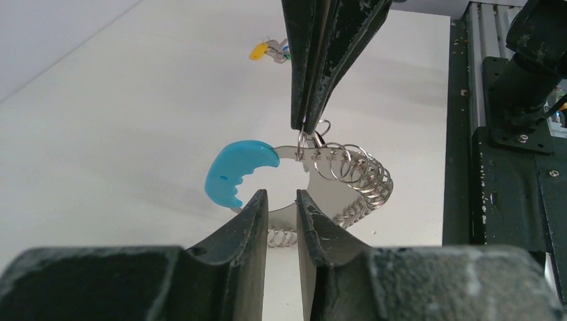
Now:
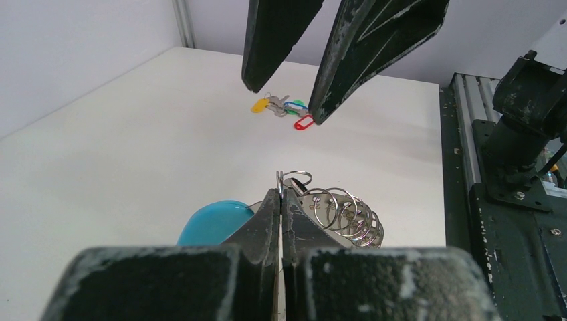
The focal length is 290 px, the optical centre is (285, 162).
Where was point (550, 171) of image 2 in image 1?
[559, 110]
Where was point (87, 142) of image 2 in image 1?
[87, 100]
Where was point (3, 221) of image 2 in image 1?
[23, 183]
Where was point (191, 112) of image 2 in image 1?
[188, 62]
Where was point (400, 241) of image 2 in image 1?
[401, 189]
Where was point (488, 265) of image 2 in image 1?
[483, 207]
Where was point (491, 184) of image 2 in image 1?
[495, 127]
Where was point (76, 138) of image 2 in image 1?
[75, 97]
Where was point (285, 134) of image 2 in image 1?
[285, 82]
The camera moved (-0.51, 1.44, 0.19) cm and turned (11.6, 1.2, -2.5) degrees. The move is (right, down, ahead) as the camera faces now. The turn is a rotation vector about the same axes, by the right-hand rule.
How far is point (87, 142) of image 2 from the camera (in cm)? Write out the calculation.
In image 1: (87, 100)
Lens distortion: small
Corrected for the turn = (87, 100) rotated by (-11.6, -1.2, 2.5) degrees = (85, 151)
Parallax in y = 151 - 142 = 9 px, too small to triangulate
Estimated depth ≈ 48.0 cm
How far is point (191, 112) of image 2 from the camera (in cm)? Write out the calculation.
In image 1: (188, 62)
Lens distortion: small
Corrected for the turn = (188, 62) rotated by (-11.6, -1.2, 2.5) degrees = (189, 120)
Parallax in y = 120 - 112 = 8 px, too small to triangulate
Estimated depth ≈ 55.4 cm
